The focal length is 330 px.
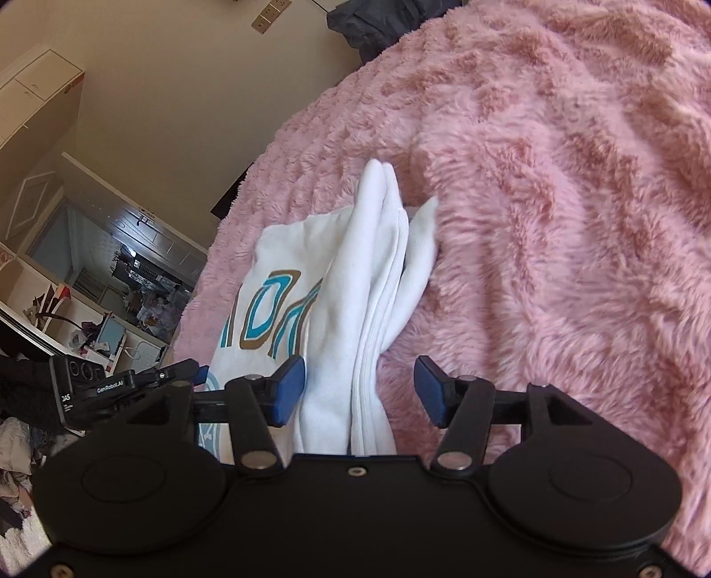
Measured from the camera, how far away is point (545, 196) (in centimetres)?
16.5

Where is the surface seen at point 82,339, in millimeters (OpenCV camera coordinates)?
(-1733, 343, 1532)

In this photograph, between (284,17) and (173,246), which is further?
(173,246)

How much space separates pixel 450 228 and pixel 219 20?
1.944 m

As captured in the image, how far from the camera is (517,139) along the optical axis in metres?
0.194

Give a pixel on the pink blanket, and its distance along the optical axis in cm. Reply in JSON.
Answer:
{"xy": [555, 200], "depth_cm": 16.1}

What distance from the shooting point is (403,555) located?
36mm

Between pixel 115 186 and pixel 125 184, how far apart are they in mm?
107

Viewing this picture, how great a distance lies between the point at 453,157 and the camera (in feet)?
0.707

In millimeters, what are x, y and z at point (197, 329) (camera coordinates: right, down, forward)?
(-278, 76, 526)

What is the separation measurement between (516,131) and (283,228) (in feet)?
0.886

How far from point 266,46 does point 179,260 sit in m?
2.321

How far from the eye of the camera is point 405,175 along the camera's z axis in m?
0.274

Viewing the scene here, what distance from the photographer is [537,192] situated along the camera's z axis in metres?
0.169

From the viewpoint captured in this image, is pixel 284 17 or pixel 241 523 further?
pixel 284 17

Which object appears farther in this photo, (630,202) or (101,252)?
(101,252)

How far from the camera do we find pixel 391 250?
19.5 centimetres

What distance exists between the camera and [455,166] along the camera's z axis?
0.214 m
